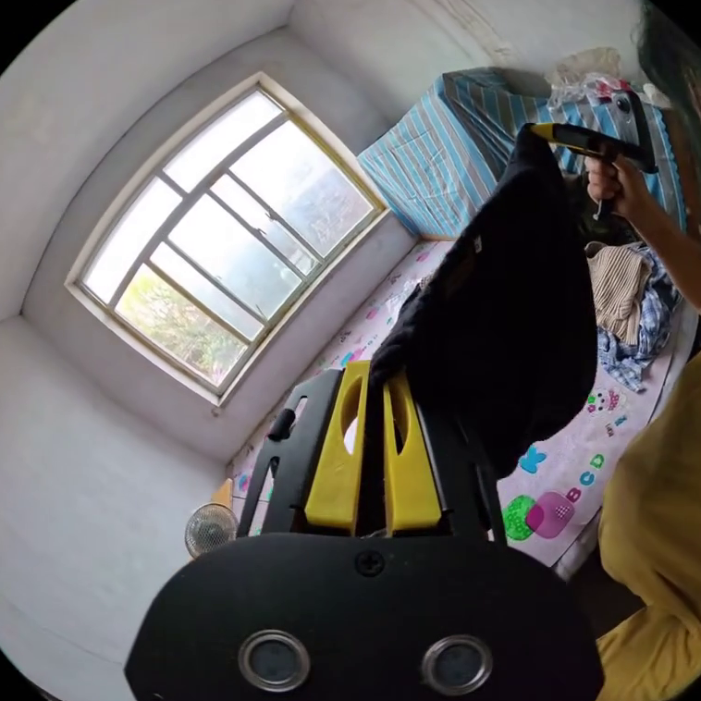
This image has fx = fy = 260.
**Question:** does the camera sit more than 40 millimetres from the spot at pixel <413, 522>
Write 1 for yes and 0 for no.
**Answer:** 1

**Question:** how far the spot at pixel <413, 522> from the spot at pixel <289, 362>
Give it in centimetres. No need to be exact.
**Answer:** About 221 centimetres

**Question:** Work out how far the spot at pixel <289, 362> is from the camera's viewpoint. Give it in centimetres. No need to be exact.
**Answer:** About 220 centimetres

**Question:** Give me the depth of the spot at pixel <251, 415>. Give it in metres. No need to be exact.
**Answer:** About 2.24 metres

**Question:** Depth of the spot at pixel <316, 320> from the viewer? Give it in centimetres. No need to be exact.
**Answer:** About 217 centimetres

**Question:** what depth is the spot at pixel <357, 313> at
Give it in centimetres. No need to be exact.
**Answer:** About 224 centimetres

